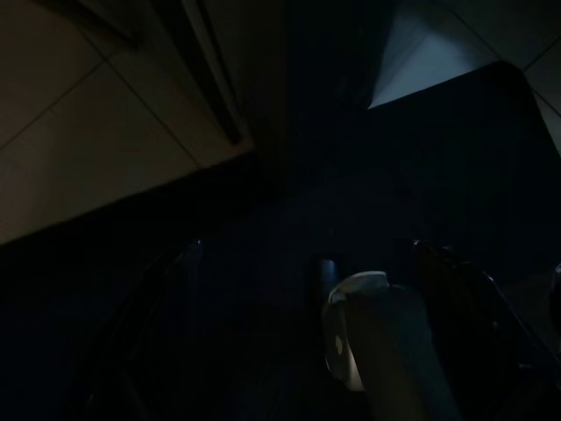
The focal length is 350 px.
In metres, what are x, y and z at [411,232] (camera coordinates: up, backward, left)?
(-0.038, -0.625, -0.237)

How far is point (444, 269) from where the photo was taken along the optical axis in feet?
0.288

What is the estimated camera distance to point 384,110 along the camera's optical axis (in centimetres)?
65.2

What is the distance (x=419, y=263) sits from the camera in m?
0.103

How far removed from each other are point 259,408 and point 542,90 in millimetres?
795

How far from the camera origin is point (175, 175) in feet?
2.154

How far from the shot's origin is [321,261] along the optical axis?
61.7cm

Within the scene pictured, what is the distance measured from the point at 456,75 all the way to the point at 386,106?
157 millimetres

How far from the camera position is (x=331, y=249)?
0.619m

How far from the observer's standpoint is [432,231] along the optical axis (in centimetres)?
62.4

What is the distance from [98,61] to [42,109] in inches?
5.85

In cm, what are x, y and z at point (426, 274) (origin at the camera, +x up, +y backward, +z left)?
(-1.8, -9.9, -4.2)

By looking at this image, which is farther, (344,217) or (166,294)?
(344,217)

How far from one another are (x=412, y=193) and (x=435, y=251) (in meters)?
0.574

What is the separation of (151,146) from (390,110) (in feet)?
1.511

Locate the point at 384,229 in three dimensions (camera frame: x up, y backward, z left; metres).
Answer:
(-0.031, -0.625, -0.187)

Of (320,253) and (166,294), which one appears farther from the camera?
(320,253)

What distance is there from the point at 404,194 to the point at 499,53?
34.9 centimetres

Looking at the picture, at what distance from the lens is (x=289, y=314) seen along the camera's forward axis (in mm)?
609

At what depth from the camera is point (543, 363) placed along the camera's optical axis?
61mm
